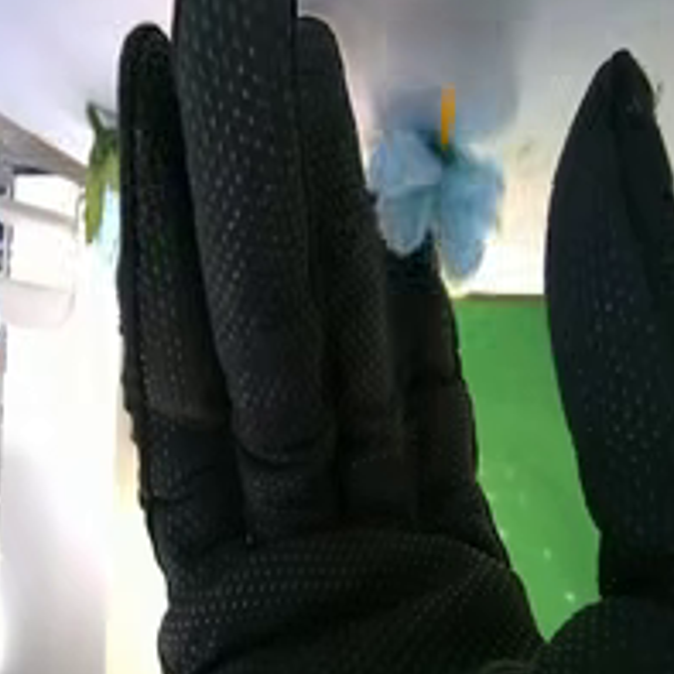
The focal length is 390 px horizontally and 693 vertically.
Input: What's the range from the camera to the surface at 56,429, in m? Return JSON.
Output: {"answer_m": 2.69}
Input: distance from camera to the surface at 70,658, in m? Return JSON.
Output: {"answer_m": 2.59}
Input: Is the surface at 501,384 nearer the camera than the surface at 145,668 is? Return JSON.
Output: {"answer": true}
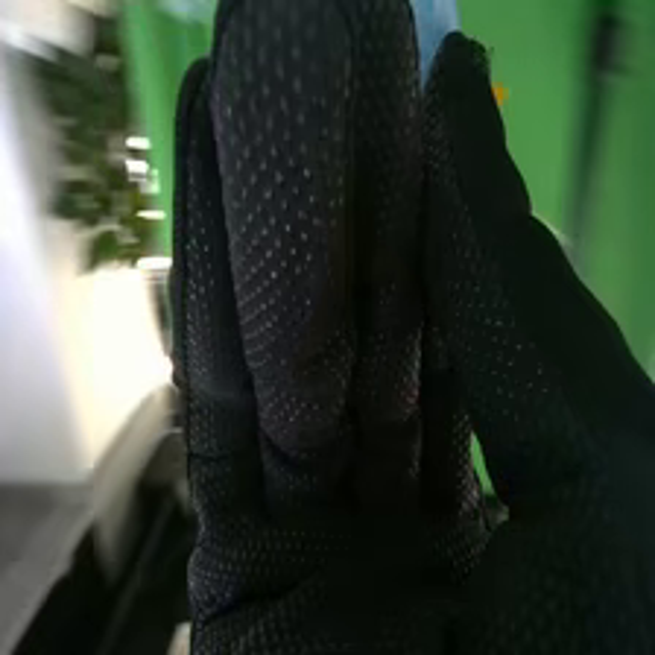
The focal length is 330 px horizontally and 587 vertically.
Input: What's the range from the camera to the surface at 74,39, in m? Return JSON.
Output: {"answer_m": 2.23}
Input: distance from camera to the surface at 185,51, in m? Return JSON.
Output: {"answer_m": 1.17}
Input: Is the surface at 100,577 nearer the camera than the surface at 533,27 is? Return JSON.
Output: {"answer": false}
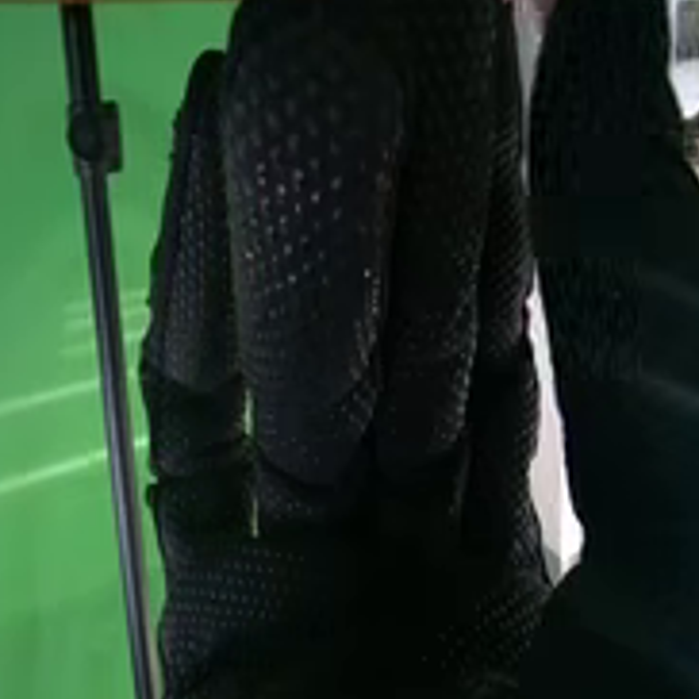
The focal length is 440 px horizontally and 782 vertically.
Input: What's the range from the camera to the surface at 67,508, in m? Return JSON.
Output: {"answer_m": 1.11}
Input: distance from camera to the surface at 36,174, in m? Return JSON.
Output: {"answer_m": 1.00}
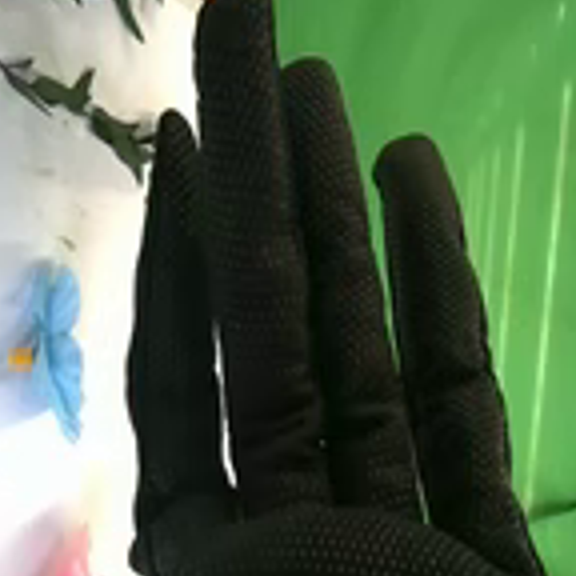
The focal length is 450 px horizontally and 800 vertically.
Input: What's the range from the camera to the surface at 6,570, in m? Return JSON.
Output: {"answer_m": 0.21}
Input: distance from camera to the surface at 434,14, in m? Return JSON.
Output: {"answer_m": 1.20}
